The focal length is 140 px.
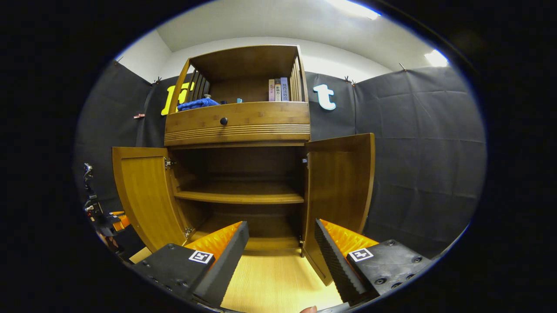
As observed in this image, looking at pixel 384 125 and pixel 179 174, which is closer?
pixel 179 174

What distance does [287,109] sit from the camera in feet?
1.44

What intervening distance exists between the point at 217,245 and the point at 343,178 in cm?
24.5

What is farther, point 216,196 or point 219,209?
point 219,209

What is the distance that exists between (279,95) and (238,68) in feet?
1.16

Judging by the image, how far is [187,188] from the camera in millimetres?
535

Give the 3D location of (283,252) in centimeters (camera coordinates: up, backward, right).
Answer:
(-51.3, -53.8, 2.3)

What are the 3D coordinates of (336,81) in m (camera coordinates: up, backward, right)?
(0.856, -1.059, 0.550)

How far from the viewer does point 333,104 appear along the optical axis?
3.392 ft

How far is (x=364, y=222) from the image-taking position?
0.18 meters

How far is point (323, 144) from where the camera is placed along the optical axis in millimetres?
325

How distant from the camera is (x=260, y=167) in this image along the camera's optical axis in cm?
85.6

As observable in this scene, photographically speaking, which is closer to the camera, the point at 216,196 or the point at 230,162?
the point at 216,196

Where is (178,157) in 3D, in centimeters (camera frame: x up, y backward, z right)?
(1.4, -49.5, -44.3)

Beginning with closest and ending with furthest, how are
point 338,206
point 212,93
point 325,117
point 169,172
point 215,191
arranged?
point 338,206 < point 169,172 < point 215,191 < point 212,93 < point 325,117

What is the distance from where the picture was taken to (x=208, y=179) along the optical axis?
2.606ft

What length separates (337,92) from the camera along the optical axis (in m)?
1.06

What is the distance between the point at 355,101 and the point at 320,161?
1.16m

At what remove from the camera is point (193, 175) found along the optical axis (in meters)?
0.62

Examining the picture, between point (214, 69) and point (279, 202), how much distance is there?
2.924 ft

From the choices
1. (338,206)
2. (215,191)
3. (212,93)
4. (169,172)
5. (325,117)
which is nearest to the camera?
(338,206)

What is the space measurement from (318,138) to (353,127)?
1.269 ft

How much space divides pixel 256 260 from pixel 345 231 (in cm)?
60.7
